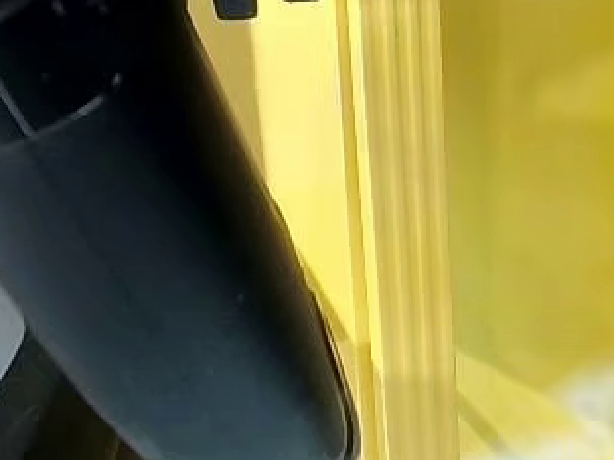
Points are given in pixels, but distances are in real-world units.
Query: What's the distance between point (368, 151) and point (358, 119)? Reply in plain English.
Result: I'd say 1.6 cm.
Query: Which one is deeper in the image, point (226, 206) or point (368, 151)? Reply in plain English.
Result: point (368, 151)
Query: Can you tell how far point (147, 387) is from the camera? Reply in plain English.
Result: Estimated at 7.8 cm.
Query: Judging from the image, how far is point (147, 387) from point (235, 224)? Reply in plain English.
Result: Looks like 2.5 cm.
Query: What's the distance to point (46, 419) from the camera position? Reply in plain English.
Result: 9.6 cm or so.
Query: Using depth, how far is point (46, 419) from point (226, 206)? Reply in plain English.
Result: The distance is about 5.3 cm.
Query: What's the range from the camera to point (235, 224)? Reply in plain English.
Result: It's about 7.2 cm away.
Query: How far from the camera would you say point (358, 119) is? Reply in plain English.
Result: Somewhere near 27.7 cm.
